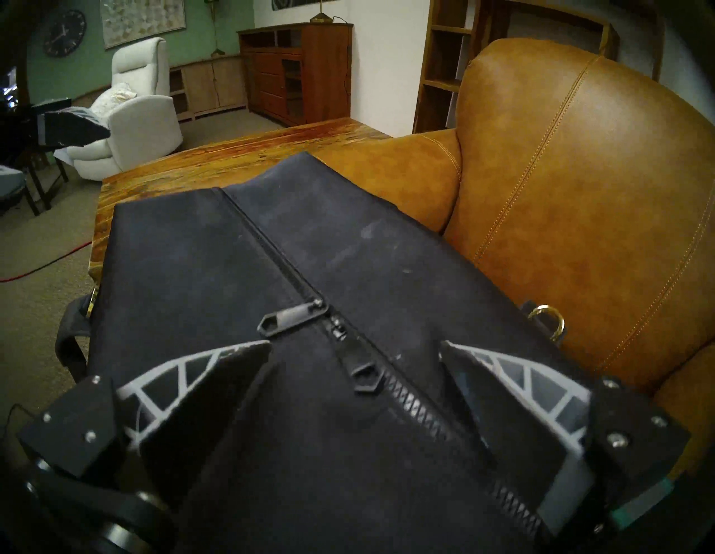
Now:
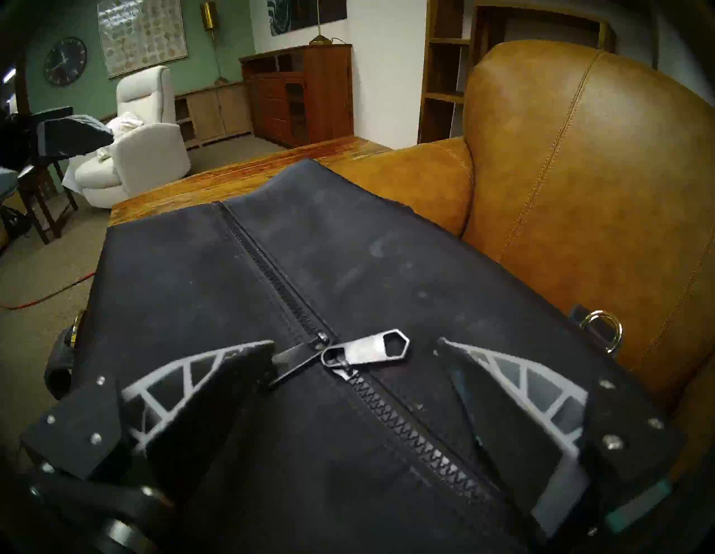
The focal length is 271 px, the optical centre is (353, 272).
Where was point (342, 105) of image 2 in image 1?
[340, 84]
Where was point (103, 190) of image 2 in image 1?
[93, 162]
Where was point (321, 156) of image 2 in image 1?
[315, 137]
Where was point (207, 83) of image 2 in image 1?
[203, 55]
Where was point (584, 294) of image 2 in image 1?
[557, 291]
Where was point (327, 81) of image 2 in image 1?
[326, 60]
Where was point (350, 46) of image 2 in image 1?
[351, 26]
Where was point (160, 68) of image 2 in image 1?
[157, 40]
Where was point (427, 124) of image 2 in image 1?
[425, 109]
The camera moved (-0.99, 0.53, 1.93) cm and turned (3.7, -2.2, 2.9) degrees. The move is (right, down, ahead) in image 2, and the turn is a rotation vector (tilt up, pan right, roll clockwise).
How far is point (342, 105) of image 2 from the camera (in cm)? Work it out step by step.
Same point in image 1: (340, 84)
Lens distortion: too large to triangulate
Estimated depth ≈ 225.8 cm
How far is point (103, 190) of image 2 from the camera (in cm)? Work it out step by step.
Same point in image 1: (93, 162)
Lens distortion: too large to triangulate
Estimated depth ≈ 183.1 cm
